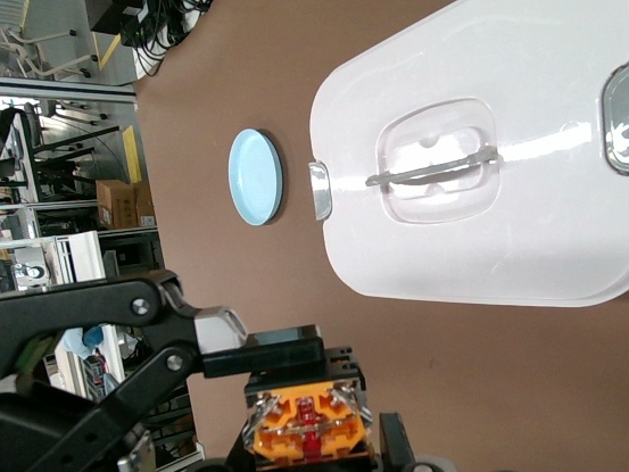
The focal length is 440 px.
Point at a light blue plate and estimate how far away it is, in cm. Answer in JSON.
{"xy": [254, 165], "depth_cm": 86.1}
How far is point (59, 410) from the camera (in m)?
0.16
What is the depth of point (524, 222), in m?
0.33
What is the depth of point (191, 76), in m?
1.03
